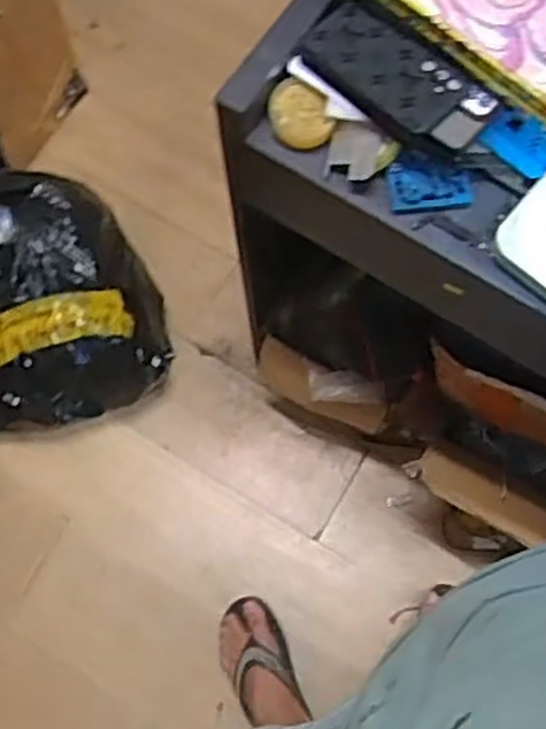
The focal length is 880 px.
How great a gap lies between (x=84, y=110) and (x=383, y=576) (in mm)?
1074

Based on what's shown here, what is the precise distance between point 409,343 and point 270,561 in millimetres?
461

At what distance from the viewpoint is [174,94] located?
72.64 inches

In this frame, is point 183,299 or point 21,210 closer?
point 21,210

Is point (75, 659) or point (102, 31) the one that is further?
point (102, 31)

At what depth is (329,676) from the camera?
144.9 centimetres

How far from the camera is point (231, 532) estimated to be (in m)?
1.52

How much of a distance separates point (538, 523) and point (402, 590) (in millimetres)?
325

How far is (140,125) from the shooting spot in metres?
1.80

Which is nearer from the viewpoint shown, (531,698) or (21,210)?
(531,698)

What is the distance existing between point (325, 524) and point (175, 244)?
0.60 metres

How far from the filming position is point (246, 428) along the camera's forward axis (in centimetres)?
156.7

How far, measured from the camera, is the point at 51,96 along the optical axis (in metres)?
1.68

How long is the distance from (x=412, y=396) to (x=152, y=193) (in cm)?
72.3

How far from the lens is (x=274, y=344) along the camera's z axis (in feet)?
4.61

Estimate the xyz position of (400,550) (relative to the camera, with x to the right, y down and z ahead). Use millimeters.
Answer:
(216, 312, 1494)

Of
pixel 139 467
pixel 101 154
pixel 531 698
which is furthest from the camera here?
pixel 101 154

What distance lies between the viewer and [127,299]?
1469mm

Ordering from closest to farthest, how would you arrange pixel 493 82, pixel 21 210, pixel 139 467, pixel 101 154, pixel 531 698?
pixel 531 698 < pixel 493 82 < pixel 21 210 < pixel 139 467 < pixel 101 154

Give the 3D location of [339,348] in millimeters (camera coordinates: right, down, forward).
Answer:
(102, -24, 1330)

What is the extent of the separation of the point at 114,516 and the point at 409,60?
0.99 meters

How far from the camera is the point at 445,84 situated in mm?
789

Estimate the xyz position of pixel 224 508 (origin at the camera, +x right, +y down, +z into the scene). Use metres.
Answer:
(-0.082, 0.245, 1.527)
